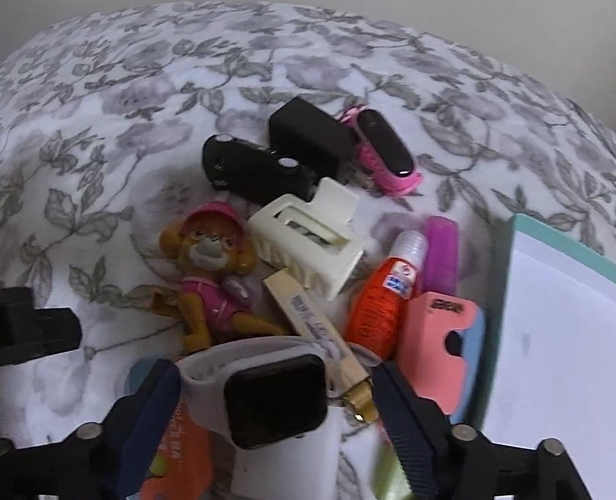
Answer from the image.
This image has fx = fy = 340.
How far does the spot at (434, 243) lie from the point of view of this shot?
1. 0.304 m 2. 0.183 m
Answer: 2. 0.183 m
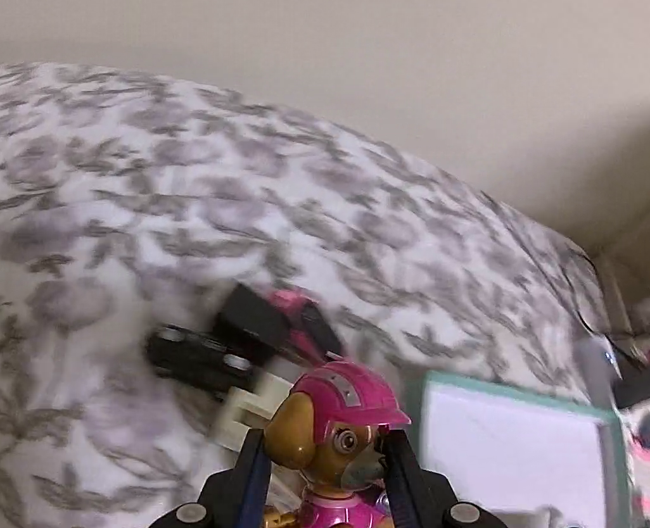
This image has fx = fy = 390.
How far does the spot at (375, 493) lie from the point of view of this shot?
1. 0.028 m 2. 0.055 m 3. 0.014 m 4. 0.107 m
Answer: 4. 0.107 m
